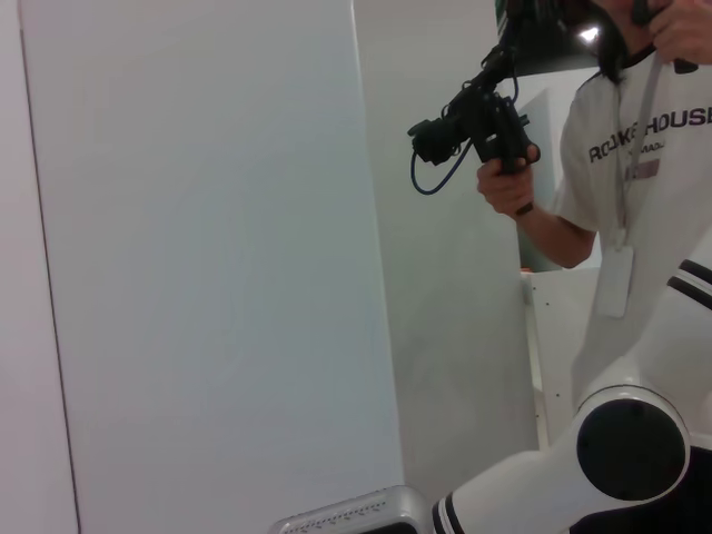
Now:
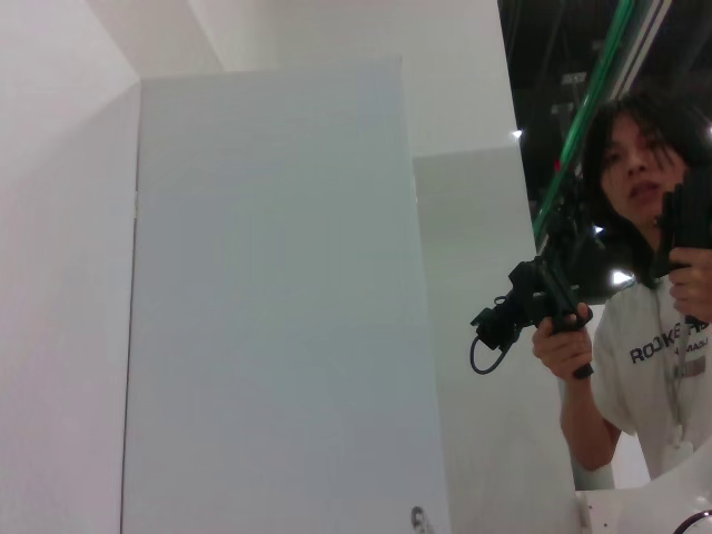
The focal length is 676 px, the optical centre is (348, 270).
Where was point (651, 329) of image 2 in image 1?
[609, 127]
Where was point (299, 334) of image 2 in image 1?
[227, 166]
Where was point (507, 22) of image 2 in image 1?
out of view
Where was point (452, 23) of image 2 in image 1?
out of view
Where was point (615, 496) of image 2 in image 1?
[559, 276]
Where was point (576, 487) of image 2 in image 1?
[523, 267]
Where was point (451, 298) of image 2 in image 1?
[405, 83]
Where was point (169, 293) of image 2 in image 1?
[74, 121]
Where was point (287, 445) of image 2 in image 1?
[223, 284]
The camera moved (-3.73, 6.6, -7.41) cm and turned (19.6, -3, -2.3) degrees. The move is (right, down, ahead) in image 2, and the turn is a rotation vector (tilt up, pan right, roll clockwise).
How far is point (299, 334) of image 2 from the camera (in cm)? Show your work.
Match in image 1: (227, 166)
Lens distortion: small
Without the rotation = (227, 166) rotated by (-19.6, 3, 2.3) degrees = (263, 395)
Shift in y = 395 - 334 = 61 px
Pixels from centre = 395 - 270 = 125 px
Depth = (focal length * move down - pixels from centre * move ahead) / shift = (676 * 6.6 - 125 * (-7.41)) / 61 = (4461.6 - (-926.25)) / 61 = 5387.85 / 61 = 88.3 cm
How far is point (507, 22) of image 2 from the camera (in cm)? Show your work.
Match in image 1: out of view, so can't triangulate
Depth by eye ≈ 484.0 cm
